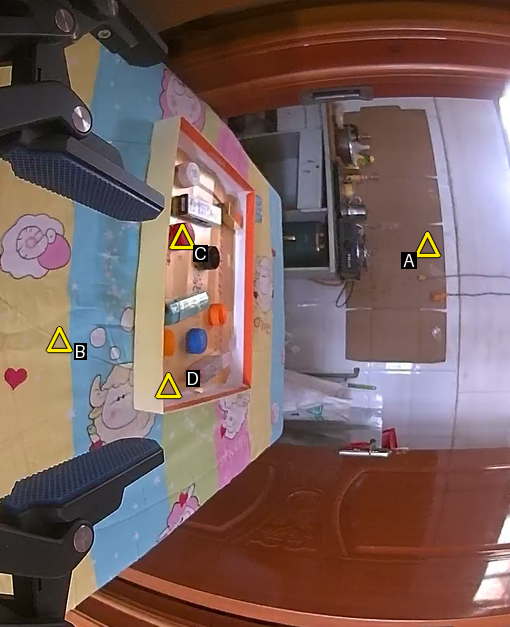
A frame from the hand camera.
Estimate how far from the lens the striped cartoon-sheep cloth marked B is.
0.8 ft
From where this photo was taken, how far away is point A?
7.3 ft
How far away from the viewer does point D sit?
1.3 ft
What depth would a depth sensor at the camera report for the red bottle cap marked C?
1.3 ft
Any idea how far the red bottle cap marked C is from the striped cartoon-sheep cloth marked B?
0.6 ft
